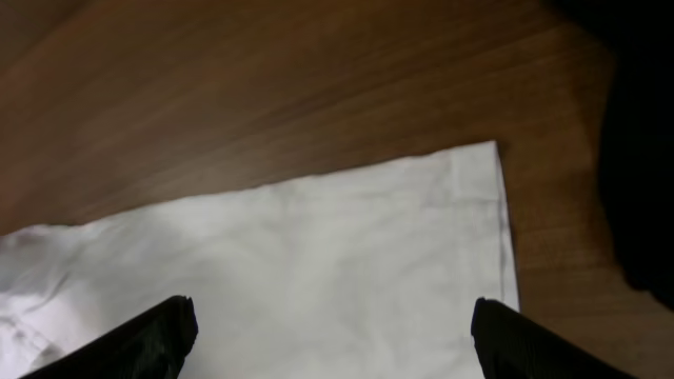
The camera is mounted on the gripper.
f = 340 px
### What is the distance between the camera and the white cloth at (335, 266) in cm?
26.0 centimetres

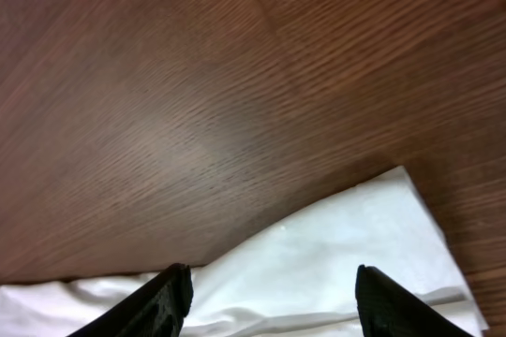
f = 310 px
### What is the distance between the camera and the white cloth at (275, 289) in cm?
20.2 centimetres

